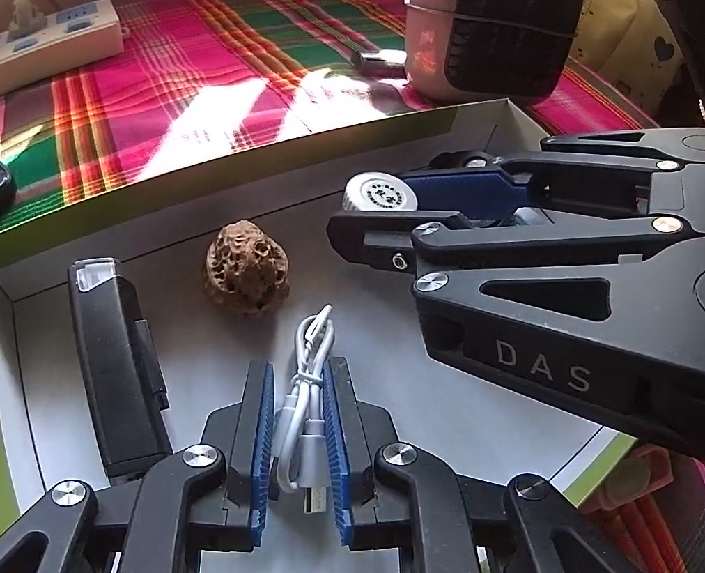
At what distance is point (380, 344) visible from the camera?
0.474ft

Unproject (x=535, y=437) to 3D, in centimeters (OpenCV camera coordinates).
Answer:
(6.5, 5.3, 13.5)

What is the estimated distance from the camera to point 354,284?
15.5 centimetres

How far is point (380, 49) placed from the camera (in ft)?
0.929

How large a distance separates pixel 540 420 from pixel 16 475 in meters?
0.165

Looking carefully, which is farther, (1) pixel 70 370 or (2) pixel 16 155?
(2) pixel 16 155

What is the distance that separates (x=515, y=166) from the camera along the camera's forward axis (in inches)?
5.39

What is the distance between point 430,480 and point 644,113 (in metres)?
0.440

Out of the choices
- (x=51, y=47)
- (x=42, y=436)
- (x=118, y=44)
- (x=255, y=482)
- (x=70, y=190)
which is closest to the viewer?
(x=255, y=482)

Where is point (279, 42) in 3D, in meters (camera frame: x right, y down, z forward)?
(-0.048, -0.173, 0.267)

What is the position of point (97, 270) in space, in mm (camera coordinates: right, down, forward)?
(-74, -4, 109)

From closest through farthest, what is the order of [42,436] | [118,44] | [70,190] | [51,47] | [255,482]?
[255,482]
[42,436]
[70,190]
[51,47]
[118,44]

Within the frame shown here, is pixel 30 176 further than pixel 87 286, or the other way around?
pixel 30 176

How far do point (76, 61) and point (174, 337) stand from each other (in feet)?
0.737

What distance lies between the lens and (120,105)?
0.656 ft

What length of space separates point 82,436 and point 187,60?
0.236 meters

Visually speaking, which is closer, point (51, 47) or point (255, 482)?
point (255, 482)

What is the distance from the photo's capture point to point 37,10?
0.664ft

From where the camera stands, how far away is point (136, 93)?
20.5 cm

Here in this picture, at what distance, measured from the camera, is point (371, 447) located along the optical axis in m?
0.083

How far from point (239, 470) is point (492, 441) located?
91 millimetres

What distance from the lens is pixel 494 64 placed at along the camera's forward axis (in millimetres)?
217

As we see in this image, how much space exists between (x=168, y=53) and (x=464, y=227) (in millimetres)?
243
